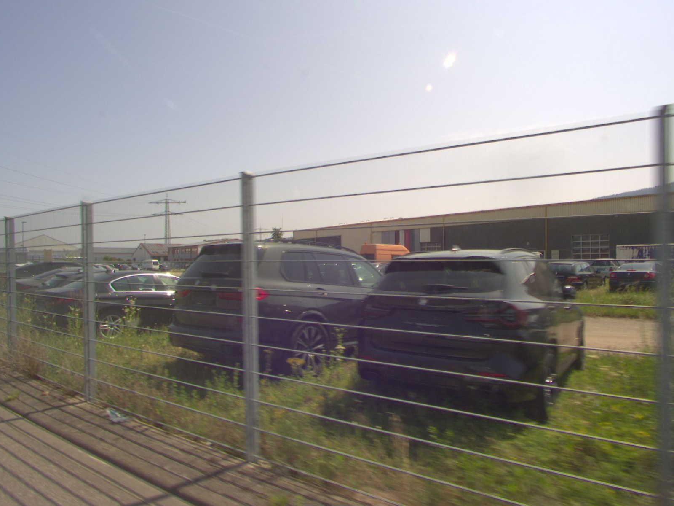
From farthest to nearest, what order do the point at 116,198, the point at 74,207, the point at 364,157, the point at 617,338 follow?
the point at 617,338, the point at 74,207, the point at 116,198, the point at 364,157

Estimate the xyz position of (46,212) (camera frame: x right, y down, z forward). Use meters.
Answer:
(-3.57, -0.48, 5.13)

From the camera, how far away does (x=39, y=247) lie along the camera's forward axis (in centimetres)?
528

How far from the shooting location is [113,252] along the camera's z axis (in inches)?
166

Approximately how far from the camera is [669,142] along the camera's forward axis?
1.74 metres

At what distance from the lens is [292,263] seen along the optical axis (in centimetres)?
282

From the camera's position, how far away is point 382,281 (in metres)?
2.50

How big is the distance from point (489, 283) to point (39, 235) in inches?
218

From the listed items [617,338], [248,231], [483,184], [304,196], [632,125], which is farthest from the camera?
[617,338]

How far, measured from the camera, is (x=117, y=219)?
4.21m

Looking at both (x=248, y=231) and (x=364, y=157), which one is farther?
(x=248, y=231)

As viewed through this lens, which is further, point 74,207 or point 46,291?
point 46,291

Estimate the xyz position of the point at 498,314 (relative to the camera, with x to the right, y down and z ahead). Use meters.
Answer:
(1.38, 0.50, 3.50)

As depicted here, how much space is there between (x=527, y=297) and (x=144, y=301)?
331cm

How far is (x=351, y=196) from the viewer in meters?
2.57

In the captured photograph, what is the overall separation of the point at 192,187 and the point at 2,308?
517cm

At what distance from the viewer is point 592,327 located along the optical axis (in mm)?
10948

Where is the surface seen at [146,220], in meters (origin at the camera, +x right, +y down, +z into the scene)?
(-1.70, -0.28, 3.71)

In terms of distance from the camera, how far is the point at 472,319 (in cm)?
353

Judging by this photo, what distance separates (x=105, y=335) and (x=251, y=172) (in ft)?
20.7

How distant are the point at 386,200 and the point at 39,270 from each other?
501 cm

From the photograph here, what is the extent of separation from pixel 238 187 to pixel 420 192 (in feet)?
4.93

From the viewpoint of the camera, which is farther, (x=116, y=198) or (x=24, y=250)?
(x=24, y=250)
